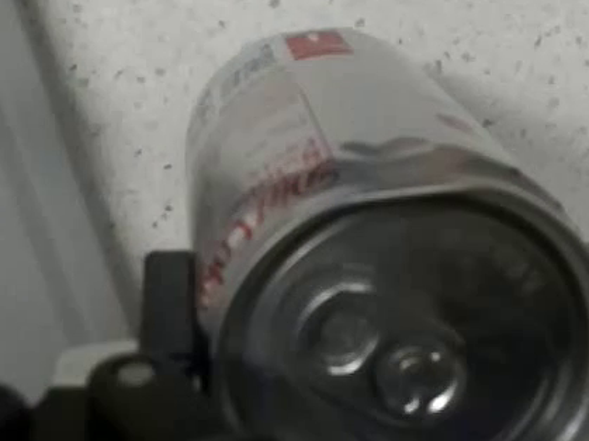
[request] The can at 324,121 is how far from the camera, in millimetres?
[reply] 162 mm
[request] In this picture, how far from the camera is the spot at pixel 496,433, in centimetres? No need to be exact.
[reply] 15 cm
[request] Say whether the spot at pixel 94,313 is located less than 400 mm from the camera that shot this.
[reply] yes
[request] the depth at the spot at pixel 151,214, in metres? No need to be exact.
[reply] 0.27 m
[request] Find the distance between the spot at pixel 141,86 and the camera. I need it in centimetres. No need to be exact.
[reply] 25 cm
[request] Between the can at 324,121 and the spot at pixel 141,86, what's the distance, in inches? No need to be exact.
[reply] 4 in
